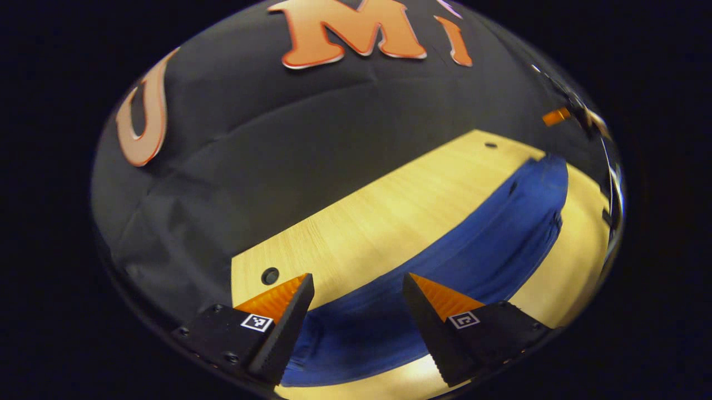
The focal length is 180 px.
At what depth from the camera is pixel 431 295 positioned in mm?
102

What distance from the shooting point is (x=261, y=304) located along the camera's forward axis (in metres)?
0.087

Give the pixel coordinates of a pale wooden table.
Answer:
[389,216]

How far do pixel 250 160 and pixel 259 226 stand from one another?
0.186m

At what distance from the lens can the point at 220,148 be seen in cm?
26.4

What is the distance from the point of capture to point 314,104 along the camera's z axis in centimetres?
30.2

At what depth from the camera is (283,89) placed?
0.850ft

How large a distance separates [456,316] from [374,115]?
0.430 meters

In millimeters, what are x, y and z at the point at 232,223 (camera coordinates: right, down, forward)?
(-298, 54, 356)

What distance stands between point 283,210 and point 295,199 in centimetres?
4.3

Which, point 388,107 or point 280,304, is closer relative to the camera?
point 280,304

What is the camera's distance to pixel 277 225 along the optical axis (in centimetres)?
41.3

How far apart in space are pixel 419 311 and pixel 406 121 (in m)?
0.467

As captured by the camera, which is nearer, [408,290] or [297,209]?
[408,290]

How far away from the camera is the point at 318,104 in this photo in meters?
0.305

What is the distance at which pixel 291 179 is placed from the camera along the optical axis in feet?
1.216

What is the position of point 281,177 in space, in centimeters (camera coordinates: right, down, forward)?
(-15.9, -6.4, 35.8)

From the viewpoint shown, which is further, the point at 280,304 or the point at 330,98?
the point at 330,98
